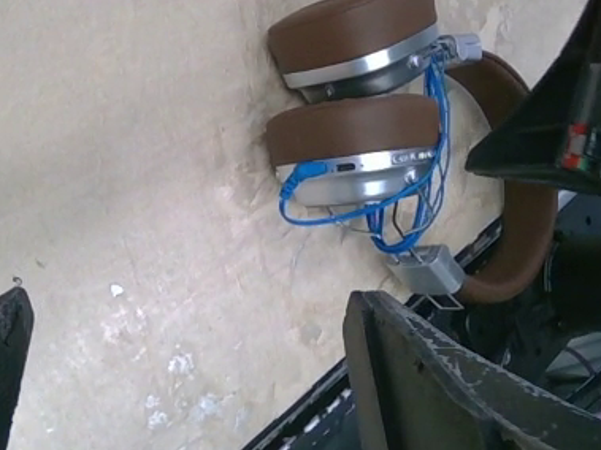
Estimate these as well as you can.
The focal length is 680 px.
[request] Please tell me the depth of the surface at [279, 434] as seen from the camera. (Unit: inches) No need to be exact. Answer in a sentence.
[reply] The depth is 13 inches.
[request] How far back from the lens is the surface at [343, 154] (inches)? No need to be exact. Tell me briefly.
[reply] Roughly 12 inches.
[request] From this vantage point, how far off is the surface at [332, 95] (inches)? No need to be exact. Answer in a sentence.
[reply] I'd say 13 inches.
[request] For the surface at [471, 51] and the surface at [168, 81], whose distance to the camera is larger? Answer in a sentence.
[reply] The farther one is the surface at [471, 51].
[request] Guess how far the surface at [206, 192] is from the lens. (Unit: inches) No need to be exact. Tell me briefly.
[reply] Estimated at 13 inches.
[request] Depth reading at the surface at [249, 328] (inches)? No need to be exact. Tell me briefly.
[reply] Close to 13 inches.
